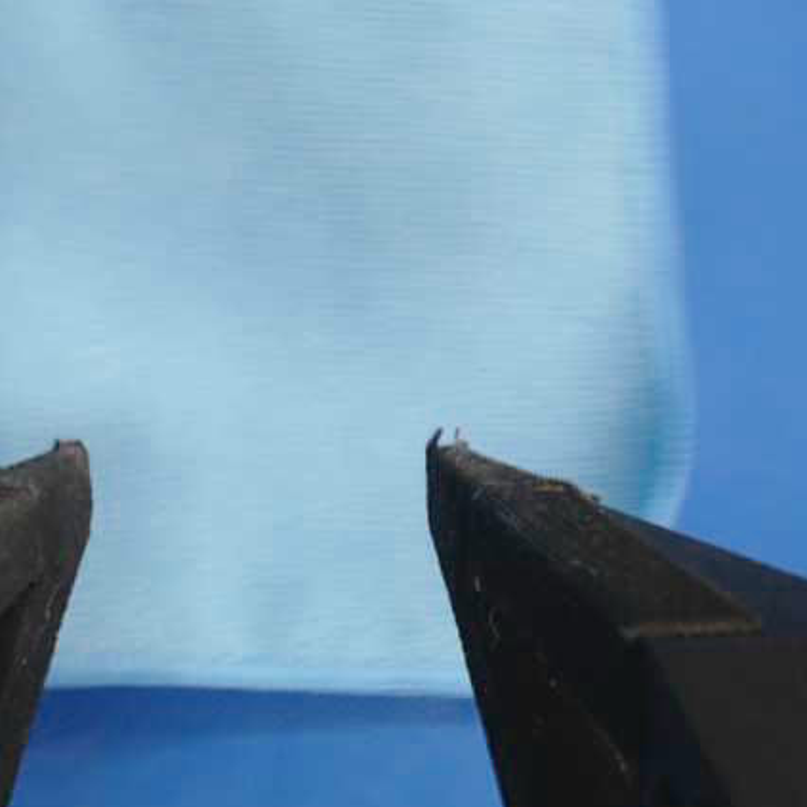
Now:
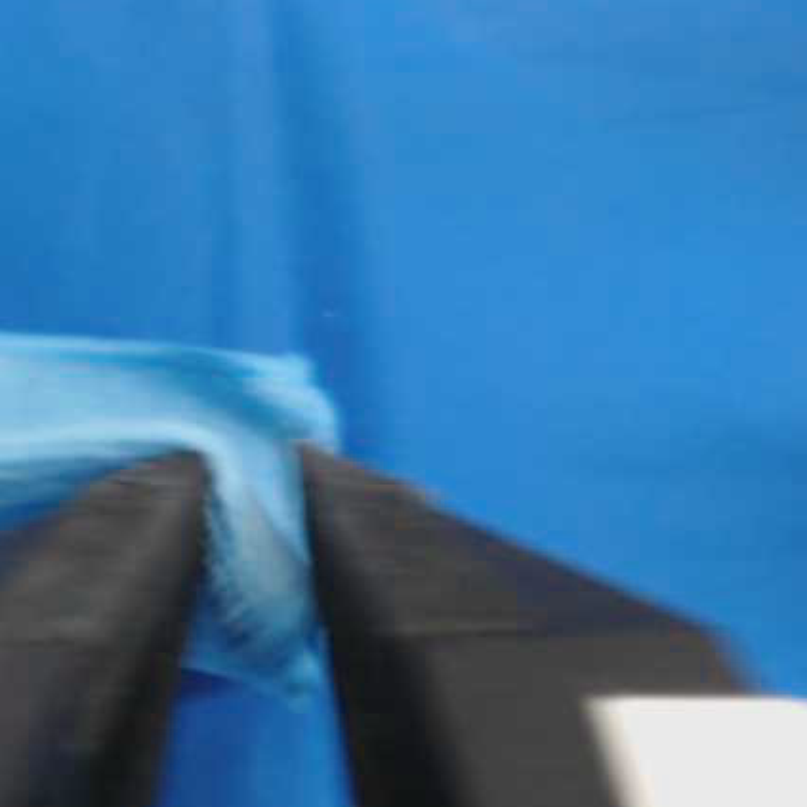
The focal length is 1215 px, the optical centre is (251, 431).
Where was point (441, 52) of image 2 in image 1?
out of view
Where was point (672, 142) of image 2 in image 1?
out of view
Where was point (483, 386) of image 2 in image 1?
out of view
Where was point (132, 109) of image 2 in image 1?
out of view
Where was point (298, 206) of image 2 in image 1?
out of view
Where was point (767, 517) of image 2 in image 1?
out of view
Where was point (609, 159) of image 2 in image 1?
out of view
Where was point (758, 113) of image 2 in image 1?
out of view
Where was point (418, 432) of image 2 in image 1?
out of view
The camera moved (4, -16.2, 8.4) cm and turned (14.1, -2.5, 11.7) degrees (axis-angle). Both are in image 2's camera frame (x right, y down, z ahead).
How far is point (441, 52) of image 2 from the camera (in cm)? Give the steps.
Match in image 1: out of view, so can't triangulate
Estimated depth ~ 27.9 cm
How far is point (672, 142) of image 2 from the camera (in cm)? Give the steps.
Match in image 1: out of view, so can't triangulate
Estimated depth ~ 27.2 cm
